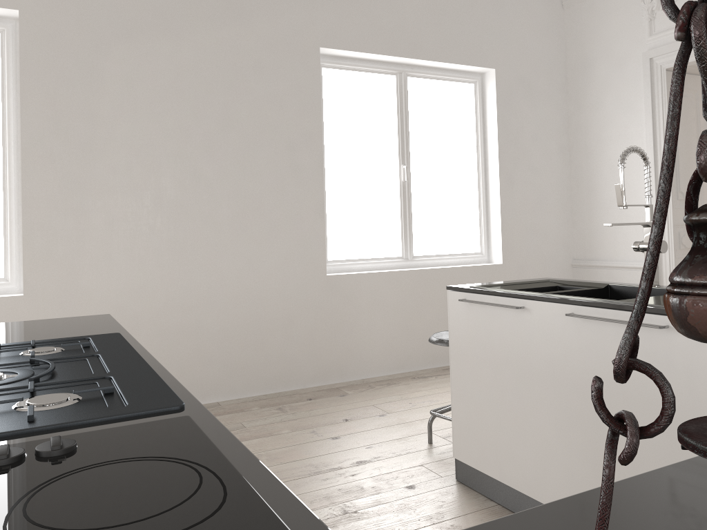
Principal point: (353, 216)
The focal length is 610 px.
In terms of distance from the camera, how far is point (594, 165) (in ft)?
18.6

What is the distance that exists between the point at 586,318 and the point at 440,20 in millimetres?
3815

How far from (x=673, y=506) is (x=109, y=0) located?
431 centimetres

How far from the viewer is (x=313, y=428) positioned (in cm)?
360

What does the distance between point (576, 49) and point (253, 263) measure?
374 cm

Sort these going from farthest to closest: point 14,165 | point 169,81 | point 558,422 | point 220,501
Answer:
1. point 169,81
2. point 14,165
3. point 558,422
4. point 220,501

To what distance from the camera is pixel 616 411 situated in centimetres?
200

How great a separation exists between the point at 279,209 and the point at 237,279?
1.95 feet

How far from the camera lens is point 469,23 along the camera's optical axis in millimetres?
5428

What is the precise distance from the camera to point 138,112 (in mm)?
4096

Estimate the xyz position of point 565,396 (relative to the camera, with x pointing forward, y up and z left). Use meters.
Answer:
(2.19, -0.65, -0.76)

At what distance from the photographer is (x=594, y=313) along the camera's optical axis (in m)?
2.07

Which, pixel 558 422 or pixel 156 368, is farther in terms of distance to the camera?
pixel 558 422

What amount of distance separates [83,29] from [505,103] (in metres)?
3.54

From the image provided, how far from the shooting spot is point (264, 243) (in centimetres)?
447

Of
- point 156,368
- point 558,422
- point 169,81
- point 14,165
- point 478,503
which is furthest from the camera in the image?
point 169,81

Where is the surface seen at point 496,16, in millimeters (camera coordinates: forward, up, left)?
(5573, 1827, -1302)

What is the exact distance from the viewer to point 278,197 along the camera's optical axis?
4.53 metres

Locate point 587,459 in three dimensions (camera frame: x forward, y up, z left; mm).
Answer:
(2113, -842, -809)

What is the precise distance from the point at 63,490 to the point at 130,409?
0.96 ft

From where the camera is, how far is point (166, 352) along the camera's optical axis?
13.5 feet

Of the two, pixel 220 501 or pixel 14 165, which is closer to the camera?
pixel 220 501
